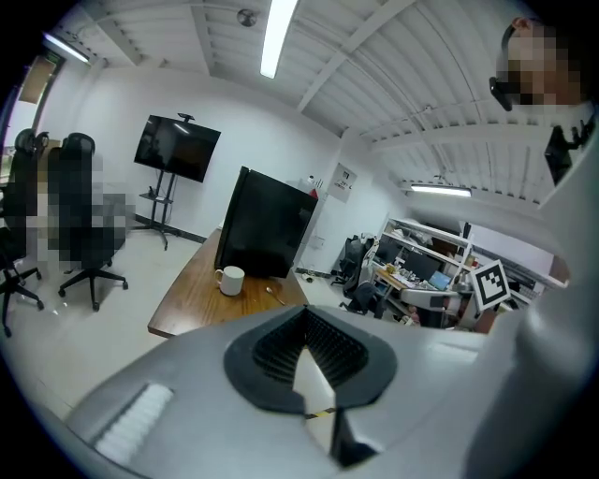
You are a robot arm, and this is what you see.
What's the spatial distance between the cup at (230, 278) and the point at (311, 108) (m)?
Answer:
2.88 m
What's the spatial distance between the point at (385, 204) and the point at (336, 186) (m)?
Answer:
1.54 m
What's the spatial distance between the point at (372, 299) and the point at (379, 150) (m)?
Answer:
2.54 m
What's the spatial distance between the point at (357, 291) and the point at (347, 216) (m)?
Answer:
1.65 m
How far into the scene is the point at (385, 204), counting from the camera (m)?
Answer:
3.05 m
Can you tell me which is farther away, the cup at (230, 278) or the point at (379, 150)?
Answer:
The point at (379, 150)
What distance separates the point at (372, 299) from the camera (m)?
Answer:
1.34 m
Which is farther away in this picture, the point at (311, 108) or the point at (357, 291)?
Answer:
The point at (311, 108)
